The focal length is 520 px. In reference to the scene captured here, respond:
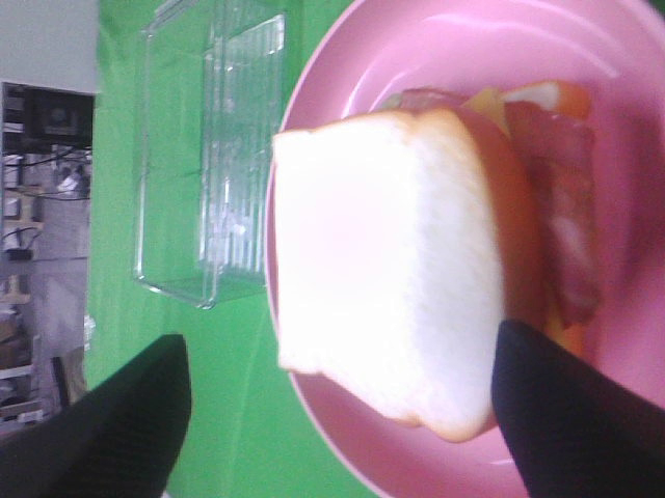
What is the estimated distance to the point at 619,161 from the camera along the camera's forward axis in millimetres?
164

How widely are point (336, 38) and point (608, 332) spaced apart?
0.160 meters

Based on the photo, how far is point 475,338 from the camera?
0.142 meters

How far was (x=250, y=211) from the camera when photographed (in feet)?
1.130

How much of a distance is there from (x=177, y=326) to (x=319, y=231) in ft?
0.958

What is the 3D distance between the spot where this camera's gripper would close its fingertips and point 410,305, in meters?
0.045

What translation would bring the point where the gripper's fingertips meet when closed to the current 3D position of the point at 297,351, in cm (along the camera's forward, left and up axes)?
(8.7, 1.4, -1.7)

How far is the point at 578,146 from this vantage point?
0.495 feet

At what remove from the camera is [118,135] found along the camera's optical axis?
1.873 feet

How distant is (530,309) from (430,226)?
0.116 feet

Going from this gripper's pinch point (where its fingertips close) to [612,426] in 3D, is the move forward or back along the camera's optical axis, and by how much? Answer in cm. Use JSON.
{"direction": "back", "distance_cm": 4.4}

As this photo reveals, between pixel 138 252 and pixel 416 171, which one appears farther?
pixel 138 252

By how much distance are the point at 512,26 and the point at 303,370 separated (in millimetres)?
152

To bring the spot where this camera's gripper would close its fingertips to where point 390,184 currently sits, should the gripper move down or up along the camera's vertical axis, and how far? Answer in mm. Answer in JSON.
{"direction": "up", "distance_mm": 46}

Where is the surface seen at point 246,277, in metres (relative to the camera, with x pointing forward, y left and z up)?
(0.345, 0.057, -0.031)

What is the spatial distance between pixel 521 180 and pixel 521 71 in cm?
6.5

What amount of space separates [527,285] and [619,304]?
0.156 feet

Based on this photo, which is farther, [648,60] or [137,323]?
[137,323]

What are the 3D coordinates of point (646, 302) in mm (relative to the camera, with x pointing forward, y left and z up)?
(158, -95, -22)

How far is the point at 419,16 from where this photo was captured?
0.699 ft

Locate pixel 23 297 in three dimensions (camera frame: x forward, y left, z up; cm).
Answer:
(351.0, 206.7, -44.8)

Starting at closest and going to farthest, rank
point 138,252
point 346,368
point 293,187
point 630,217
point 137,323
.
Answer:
point 630,217 < point 346,368 < point 293,187 < point 138,252 < point 137,323

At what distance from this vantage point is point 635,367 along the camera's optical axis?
0.518 ft

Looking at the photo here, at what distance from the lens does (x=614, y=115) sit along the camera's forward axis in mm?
165

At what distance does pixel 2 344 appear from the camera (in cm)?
326.4

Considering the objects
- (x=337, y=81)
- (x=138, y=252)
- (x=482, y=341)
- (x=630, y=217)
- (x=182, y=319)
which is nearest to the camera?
(x=482, y=341)
